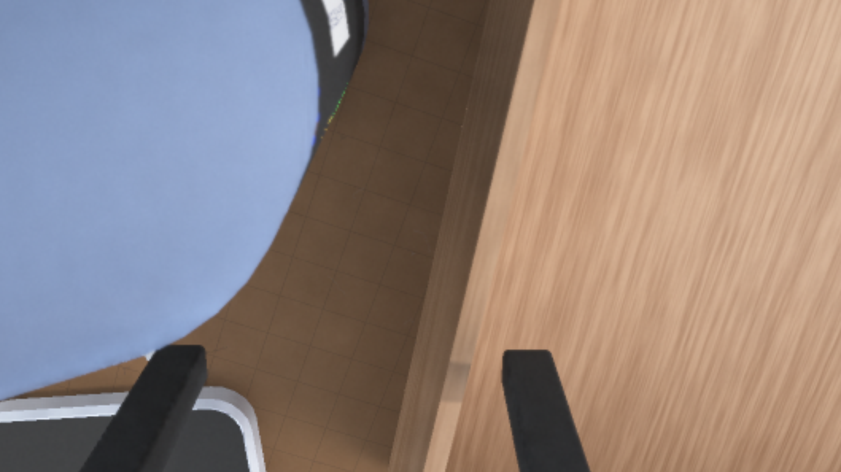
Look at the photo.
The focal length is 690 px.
Input: Where does the point at (x=100, y=372) sit, left or right, with respect to the gripper?
Output: For the point at (x=100, y=372), it's left.
Input: Is the bottle less than 5 inches from the gripper's fingertips?
Output: Yes.
Input: if the hand moves 0.82 inches straight ahead, does it still fall short of the point at (x=266, y=264)
Output: Yes.
Input: Should you shift left or right to be lined up with the point at (x=266, y=264)?
Output: Left, no doubt.
Input: Can you tell me how I should move the hand, sideways, vertically and forward or back, to get to the point at (x=37, y=447)?
Output: The fingertips need to go 3.4 inches to the left, 2.1 inches down and 1.6 inches forward.
Input: How far does the TCP still need to travel forward to reach the level of the point at (x=100, y=372)?
Output: 1.9 inches more.
